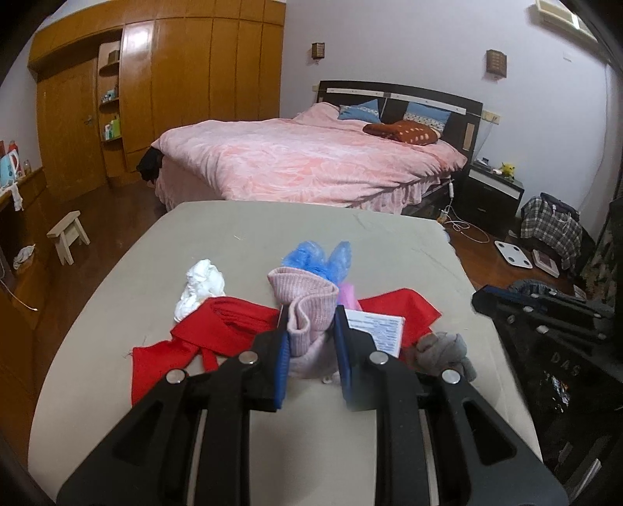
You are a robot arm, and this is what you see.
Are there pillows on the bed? Yes, there are pillows near the headboard.
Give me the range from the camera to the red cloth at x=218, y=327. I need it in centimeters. 19.2 cm
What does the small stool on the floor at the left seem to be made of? Wood or plastic
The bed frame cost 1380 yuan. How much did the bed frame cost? The bed frame cost 1380 yuan.
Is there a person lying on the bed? No, nobody is there.
